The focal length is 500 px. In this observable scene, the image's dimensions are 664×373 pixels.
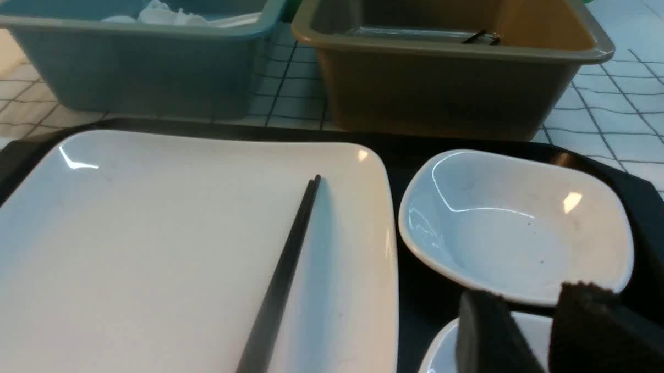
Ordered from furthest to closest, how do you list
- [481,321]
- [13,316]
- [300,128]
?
[300,128] → [13,316] → [481,321]

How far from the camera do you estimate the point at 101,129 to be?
0.378m

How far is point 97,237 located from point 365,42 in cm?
21.6

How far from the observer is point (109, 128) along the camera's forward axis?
1.259 feet

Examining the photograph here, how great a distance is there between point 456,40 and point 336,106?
0.807 ft

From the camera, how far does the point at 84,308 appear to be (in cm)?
27.2

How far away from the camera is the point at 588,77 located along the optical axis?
1.600ft

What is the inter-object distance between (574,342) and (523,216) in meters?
0.243

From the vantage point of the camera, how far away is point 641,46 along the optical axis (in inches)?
21.25

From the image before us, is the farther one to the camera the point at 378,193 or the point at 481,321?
the point at 378,193

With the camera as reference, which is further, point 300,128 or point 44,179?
point 300,128

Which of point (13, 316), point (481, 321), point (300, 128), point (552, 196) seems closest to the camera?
point (481, 321)

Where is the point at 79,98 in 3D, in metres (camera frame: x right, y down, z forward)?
(-0.212, -0.074, 0.428)

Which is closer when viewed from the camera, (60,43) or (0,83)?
(60,43)

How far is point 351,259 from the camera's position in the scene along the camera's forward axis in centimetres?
29.5

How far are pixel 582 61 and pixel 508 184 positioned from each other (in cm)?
9.2

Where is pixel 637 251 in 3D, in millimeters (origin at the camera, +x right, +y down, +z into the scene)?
(176, 37, 284)

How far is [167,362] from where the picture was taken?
0.245m

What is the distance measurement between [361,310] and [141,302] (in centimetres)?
11.9

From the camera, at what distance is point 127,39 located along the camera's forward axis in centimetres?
36.9

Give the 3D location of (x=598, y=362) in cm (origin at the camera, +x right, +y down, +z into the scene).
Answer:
(4.6, 3.1, 8.6)

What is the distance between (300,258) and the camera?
0.297m
